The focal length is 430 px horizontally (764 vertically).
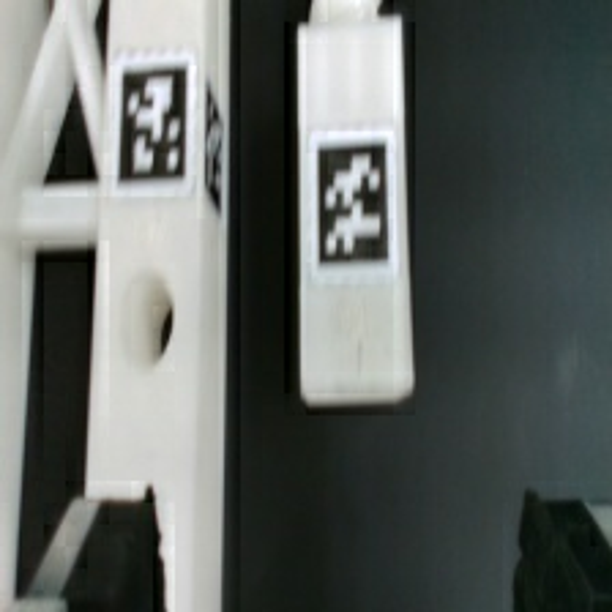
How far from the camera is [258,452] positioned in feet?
0.479

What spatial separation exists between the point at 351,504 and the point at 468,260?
6.2 cm

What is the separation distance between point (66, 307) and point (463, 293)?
0.139 meters

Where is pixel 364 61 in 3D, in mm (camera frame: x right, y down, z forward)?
(16, -40, 127)

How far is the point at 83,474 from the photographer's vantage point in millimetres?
148

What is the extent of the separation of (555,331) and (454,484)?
45 mm

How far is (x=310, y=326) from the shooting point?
0.390ft

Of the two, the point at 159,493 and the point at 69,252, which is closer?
the point at 159,493

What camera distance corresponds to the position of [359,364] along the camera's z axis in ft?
0.386

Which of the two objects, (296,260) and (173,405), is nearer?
(173,405)

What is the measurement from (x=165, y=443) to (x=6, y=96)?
0.286 ft

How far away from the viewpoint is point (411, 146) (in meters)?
0.155

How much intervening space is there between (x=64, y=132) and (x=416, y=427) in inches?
5.27

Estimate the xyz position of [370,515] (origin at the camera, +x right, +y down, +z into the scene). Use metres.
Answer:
(0.020, 0.040, 0.142)

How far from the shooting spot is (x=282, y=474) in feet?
0.476

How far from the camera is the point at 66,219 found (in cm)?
13.0

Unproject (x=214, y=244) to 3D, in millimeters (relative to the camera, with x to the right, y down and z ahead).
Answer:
(-30, -10, 135)

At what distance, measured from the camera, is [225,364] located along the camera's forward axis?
0.147 m

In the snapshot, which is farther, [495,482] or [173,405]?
[495,482]

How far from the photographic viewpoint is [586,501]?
0.140 meters
